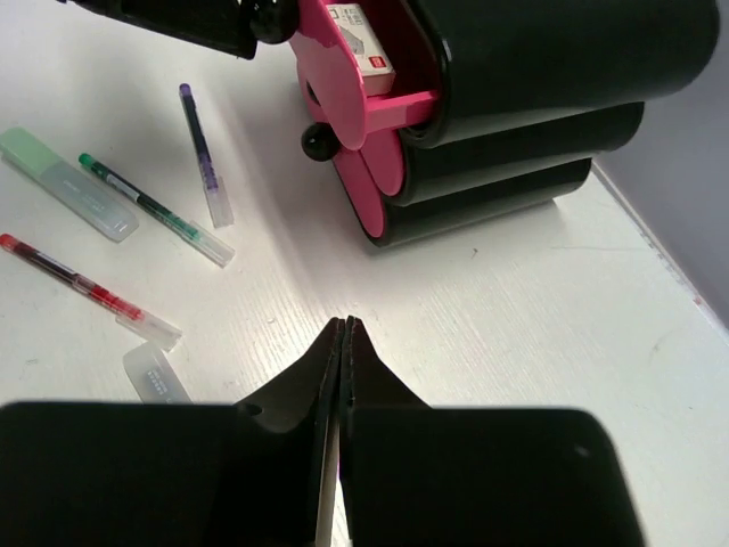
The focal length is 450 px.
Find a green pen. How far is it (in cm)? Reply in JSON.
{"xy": [190, 233], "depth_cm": 33.0}
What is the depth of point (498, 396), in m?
0.330
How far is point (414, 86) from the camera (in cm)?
22.8
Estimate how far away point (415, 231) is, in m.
0.336
